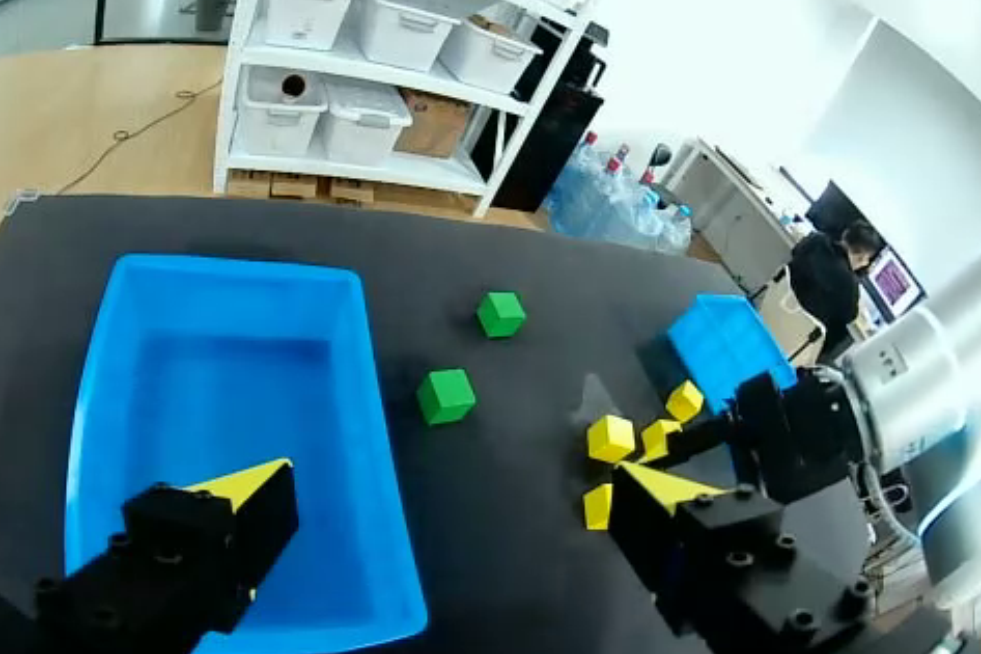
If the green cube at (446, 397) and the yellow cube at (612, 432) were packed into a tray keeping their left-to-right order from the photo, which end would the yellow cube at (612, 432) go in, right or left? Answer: right
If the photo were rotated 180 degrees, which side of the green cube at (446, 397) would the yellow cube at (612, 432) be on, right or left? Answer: left
